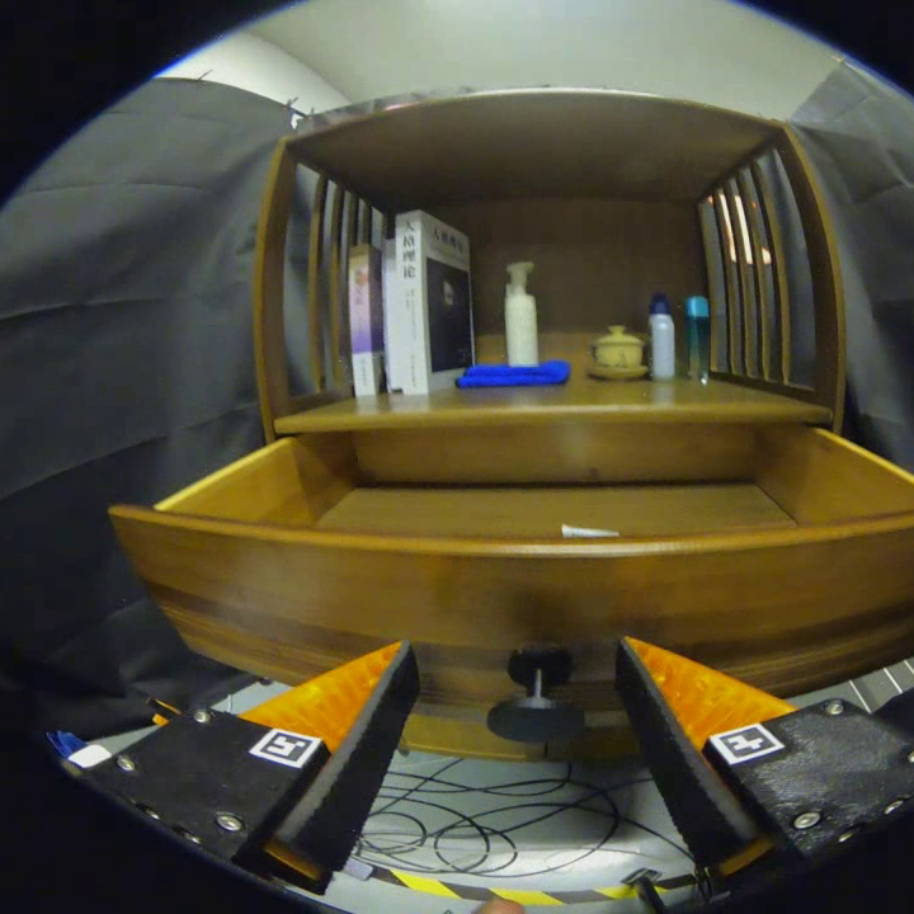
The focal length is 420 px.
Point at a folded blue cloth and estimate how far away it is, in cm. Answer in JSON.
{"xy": [516, 375], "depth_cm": 52.0}
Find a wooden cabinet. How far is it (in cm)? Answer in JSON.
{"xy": [552, 254], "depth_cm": 58.5}
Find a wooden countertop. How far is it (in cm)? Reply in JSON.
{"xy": [565, 403], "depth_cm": 36.3}
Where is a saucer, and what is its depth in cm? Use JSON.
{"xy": [618, 351], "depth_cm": 51.6}
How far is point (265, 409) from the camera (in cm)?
34.3
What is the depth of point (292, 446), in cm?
34.9
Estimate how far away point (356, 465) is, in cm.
47.2
